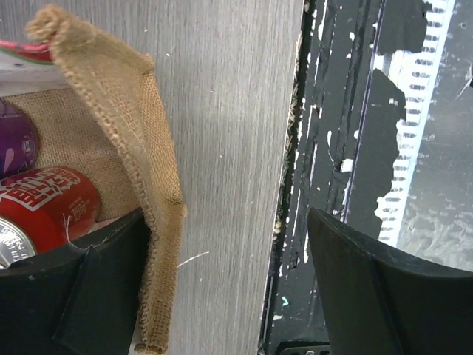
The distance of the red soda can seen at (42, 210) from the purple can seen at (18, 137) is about seven centimetres.
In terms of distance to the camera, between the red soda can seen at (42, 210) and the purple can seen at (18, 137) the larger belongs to the purple can.
